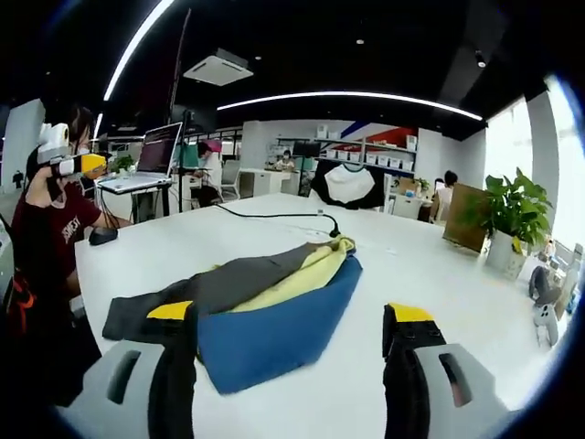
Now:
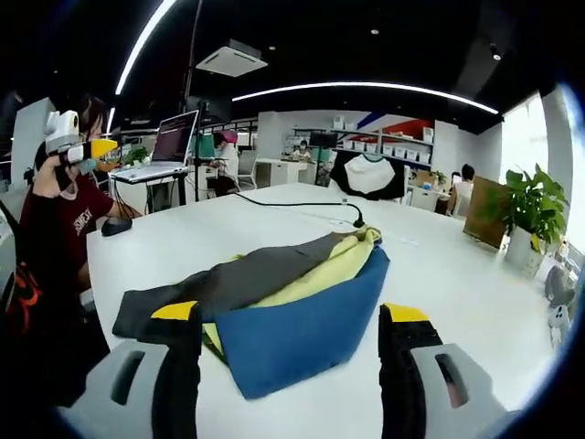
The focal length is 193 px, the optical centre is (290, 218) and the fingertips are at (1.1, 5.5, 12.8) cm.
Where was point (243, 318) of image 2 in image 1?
[219, 322]
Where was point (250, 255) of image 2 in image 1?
[227, 265]
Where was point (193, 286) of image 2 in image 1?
[174, 294]
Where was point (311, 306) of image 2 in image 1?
[282, 312]
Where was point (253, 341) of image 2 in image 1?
[228, 343]
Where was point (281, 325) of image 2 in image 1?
[251, 328]
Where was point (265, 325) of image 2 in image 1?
[239, 328]
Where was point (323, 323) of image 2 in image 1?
[291, 327]
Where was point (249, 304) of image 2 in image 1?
[225, 309]
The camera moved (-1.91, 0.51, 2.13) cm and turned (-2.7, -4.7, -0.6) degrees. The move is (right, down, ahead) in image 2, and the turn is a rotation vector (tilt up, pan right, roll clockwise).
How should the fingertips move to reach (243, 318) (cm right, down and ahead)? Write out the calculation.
Match in image 1: (219, 322)
Lens distortion: too large to triangulate
Depth by eye: about 16.5 cm
Right of the camera: about -4.6 cm
Down from the camera: about 9.6 cm
From the fingertips = (right, down, depth) - fingertips = (-4.6, 9.6, 16.5) - (1.1, 5.5, 12.8) = (-5.7, 4.1, 3.7) cm
Between the fingers? no
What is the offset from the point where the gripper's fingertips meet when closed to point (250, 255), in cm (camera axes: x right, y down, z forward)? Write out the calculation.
Match in image 1: (227, 265)
Lens distortion: small
With the camera's turn undone = (227, 265) rotated by (2.7, 4.7, 0.6) degrees = (244, 254)
Disparity in x = 244 - 250 = -6 px, too small to triangulate
Depth by eye: about 30.9 cm
Right of the camera = (x - centre x) * depth / focal length = (250 - 290) * 30.9 / 193 = -6.4 cm
Down from the camera = (y - centre y) * depth / focal length = (255 - 218) * 30.9 / 193 = 5.9 cm
From the fingertips = (right, down, depth) - fingertips = (-6.4, 5.9, 30.9) - (1.1, 5.5, 12.8) = (-7.5, 0.4, 18.1) cm
Between the fingers? no
